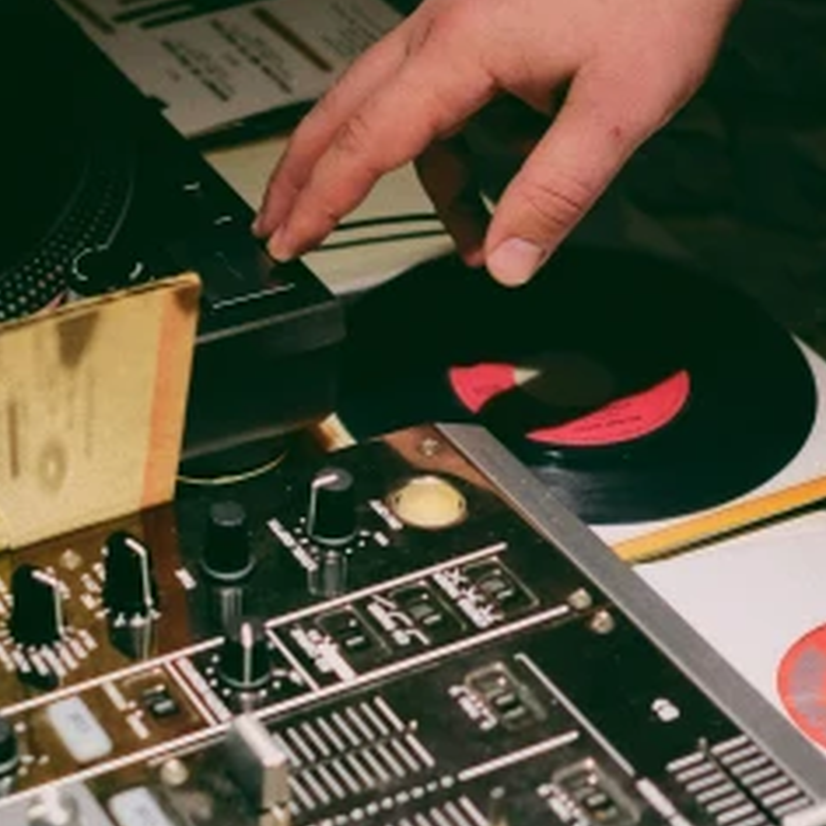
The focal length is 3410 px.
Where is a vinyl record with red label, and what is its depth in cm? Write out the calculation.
Location: (589, 379)
Opposite edges: (351, 334), (813, 418)
Apparent size = √((813 − 351)² + (418 − 334)²) = 470 px
Actual size ≈ 17.2 cm
Depth = focal length × actual size / apparent size = 3410 × 17.2 / 470 = 124.8 cm
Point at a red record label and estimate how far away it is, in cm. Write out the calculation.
Location: (589, 421)
Opposite edges: (453, 390), (677, 418)
Apparent size = √((677 − 453)² + (418 − 390)²) = 226 px
Actual size ≈ 8.1 cm
Depth = focal length × actual size / apparent size = 3410 × 8.1 / 226 = 122.2 cm
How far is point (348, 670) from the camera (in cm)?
100.8
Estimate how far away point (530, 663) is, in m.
1.01
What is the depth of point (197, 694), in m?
1.01
